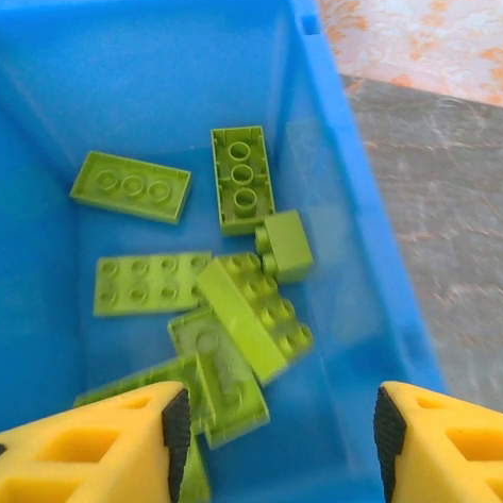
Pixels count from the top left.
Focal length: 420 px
In the camera view, which way is the blue bin seen at <51, 77> from the green brick seen at <141, 284>: left or right?
Answer:
Left
Could you work out how the blue bin seen at <51, 77> must move to reach the green lego seen at <240, 162>, in terms of the camera's left/right, up/down and forward/back? (in inches)
Answer:
Right: 3.4 in, down: 1.2 in, forward: 2.0 in
Which vertical direction in the frame gets the green brick seen at <141, 284> over to the small green block seen at <120, 184>?
Answer:
Up
From the viewpoint of the camera, is the small green block seen at <120, 184> to the right or left of the green lego seen at <240, 162>?
Answer:
Left
Do you think the small green block seen at <120, 184> is too wide for the gripper fingers if they open to 3 in?
Answer:
No
